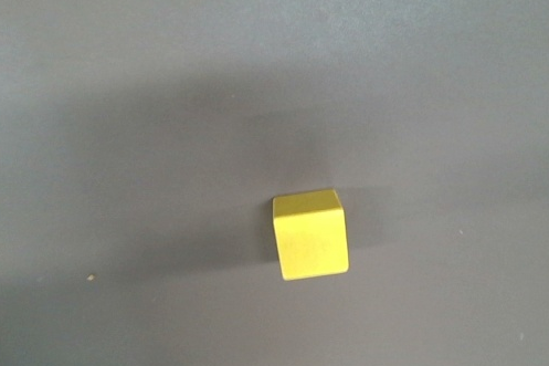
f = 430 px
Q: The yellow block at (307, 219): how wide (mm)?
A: about 48 millimetres
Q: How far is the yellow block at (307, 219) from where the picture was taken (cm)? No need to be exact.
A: about 30 centimetres
